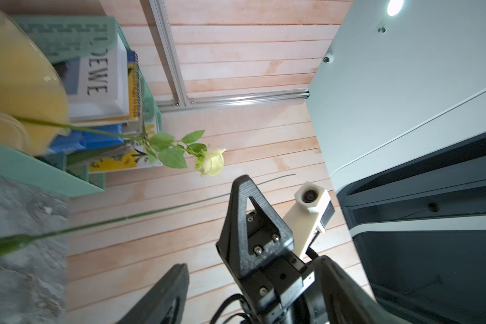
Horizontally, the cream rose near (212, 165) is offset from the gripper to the left.
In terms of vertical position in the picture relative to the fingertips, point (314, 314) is further down.
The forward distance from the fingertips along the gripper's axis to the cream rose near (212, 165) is 0.31 m.
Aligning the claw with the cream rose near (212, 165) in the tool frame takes 0.10 m left and 0.10 m down.
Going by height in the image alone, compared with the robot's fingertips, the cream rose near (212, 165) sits higher.
